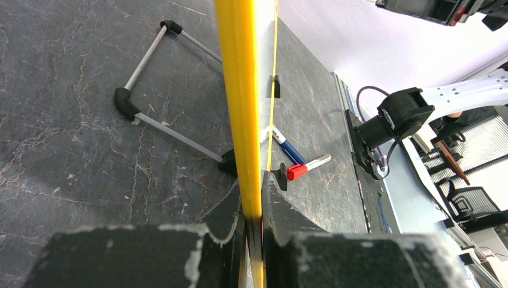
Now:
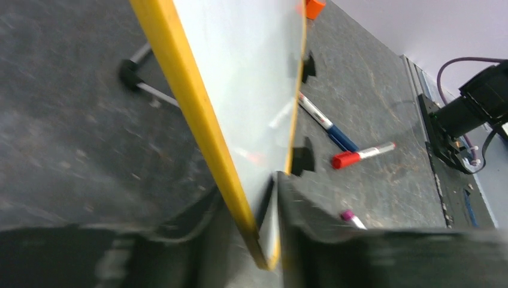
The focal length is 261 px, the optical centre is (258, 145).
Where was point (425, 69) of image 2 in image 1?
[349, 86]
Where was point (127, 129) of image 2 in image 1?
[112, 149]
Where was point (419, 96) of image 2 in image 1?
[346, 111]
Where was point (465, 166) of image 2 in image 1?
[378, 172]
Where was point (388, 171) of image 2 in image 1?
[326, 179]
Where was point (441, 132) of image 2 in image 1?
[362, 144]
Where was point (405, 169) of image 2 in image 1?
[338, 177]
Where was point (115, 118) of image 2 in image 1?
[100, 138]
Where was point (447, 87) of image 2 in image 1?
[365, 103]
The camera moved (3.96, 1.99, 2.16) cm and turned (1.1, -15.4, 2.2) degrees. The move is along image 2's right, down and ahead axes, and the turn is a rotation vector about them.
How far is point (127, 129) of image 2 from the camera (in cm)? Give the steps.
Same point in image 1: (112, 149)
Lens distortion: small
Corrected for the turn = (112, 149) rotated by (-1.1, 15.4, -2.2) degrees = (194, 157)
Parallax in x = 194 - 127 = 67 px
Pixels from centre = 194 - 258 = -64 px
Depth = (focal length * move right - pixels from centre * move ahead) / parallax = (261 * 3.96 - (-64) * 2.16) / 67 = (1033.56 - (-138.24)) / 67 = 1171.8 / 67 = 17.5 cm
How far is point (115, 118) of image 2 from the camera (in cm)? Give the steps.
Same point in image 1: (100, 138)
Lens distortion: small
Corrected for the turn = (100, 138) rotated by (-1.1, 15.4, -2.2) degrees = (184, 148)
Parallax in x = 184 - 115 = 69 px
Pixels from centre = 184 - 258 = -74 px
Depth = (focal length * move right - pixels from centre * move ahead) / parallax = (261 * 3.96 - (-74) * 2.16) / 69 = (1033.56 - (-159.84)) / 69 = 1193.4 / 69 = 17.3 cm
